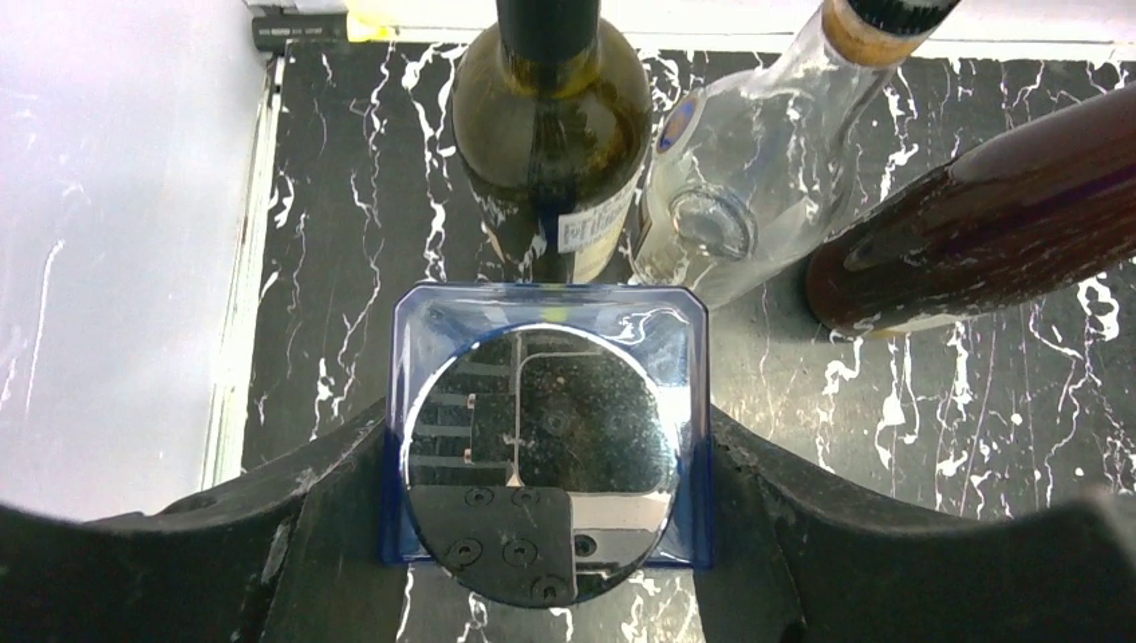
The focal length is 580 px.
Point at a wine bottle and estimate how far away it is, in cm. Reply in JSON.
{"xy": [549, 113], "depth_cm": 17.9}
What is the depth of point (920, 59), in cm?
41.0
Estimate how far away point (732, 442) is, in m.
0.103
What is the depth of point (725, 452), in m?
0.101
